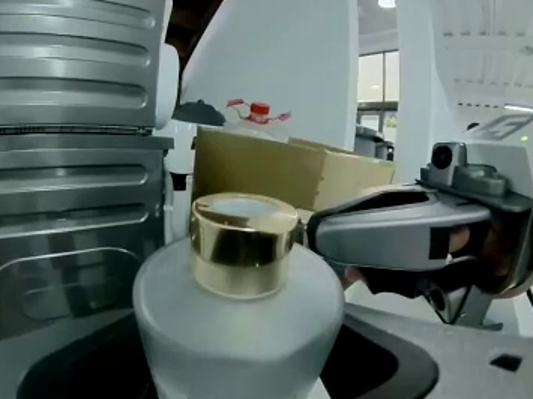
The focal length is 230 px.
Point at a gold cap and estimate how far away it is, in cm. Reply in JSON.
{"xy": [243, 236], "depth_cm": 5.2}
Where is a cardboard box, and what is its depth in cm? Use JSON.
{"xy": [314, 177], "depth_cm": 48.0}
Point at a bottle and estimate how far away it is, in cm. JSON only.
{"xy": [240, 311], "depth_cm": 5.4}
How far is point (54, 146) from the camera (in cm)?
37.2
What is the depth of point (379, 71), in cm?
530.6
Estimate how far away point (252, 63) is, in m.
1.356
